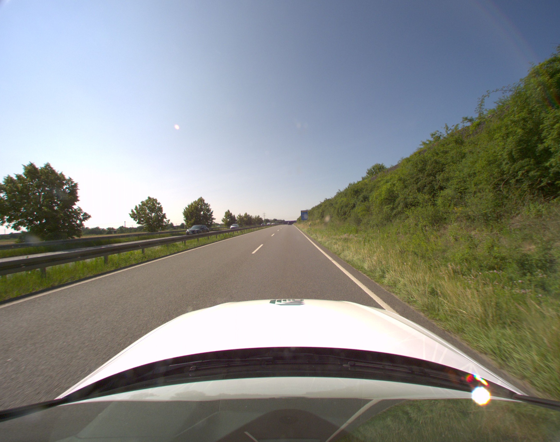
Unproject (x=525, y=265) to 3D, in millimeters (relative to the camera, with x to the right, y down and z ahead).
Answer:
(5203, 974, 4520)

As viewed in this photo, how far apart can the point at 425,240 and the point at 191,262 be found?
9440 mm

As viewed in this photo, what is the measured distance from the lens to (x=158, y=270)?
22.5 ft

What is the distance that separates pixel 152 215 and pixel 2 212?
1827cm

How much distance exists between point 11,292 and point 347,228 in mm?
18862

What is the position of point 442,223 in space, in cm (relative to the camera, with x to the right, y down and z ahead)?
(707, 15, 933)

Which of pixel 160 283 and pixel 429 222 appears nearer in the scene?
pixel 160 283

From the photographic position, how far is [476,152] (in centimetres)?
756

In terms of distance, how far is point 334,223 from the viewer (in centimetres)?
2946

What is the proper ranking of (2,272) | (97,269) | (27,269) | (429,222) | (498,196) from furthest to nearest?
(429,222), (498,196), (97,269), (27,269), (2,272)

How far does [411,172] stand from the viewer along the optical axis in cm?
1220

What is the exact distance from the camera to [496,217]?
7359mm

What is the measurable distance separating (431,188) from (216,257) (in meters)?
11.1

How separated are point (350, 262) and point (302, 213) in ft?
234

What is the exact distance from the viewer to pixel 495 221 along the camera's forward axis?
22.5 ft

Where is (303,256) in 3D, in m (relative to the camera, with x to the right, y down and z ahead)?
(0.86, 1.57, 9.16)

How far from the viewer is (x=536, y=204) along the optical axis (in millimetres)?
6123

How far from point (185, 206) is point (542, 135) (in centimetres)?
5150

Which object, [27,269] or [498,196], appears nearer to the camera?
[27,269]

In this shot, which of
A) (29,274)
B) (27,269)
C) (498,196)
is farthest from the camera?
(498,196)

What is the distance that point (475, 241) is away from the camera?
698 centimetres

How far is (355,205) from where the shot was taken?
20166 millimetres

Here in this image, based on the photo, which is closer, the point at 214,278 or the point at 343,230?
the point at 214,278
